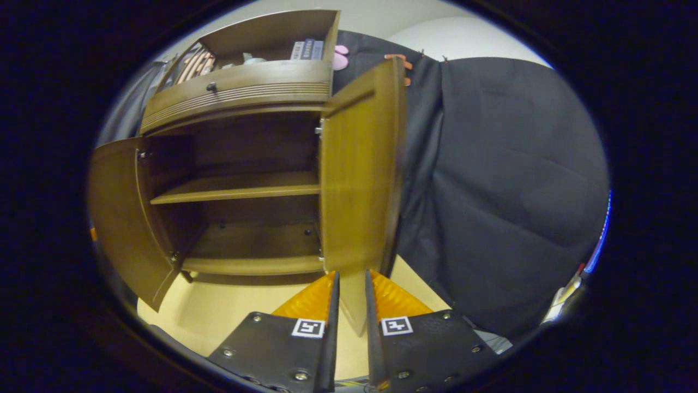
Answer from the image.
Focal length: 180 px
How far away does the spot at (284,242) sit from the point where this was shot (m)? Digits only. 0.619
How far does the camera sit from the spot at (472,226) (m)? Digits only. 0.716
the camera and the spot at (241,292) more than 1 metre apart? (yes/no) no
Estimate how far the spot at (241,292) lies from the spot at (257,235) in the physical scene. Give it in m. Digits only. 0.279
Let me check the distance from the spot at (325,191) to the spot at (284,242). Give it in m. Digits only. 0.373
